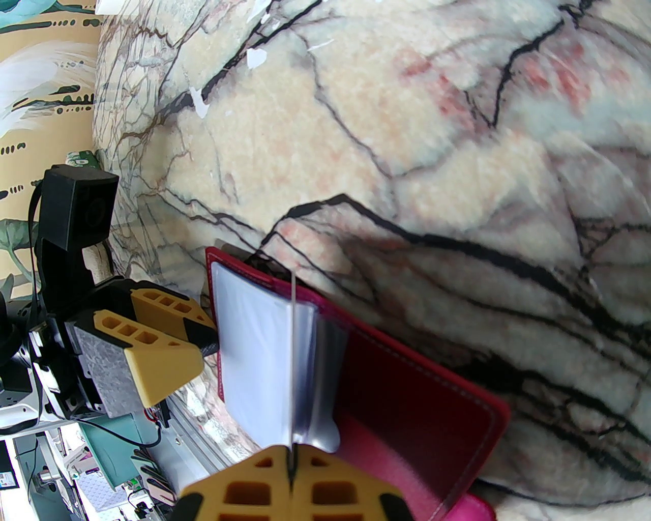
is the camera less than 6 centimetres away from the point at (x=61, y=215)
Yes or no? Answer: no
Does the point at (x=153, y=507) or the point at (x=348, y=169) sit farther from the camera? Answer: the point at (x=153, y=507)
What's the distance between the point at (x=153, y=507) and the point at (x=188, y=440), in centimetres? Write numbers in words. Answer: three hundred sixty-three centimetres
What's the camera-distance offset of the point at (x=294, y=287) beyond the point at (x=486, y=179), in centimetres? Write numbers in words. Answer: six centimetres
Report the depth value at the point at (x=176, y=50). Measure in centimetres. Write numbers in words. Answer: nineteen centimetres
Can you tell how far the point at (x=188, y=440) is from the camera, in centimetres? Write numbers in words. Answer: thirty-three centimetres
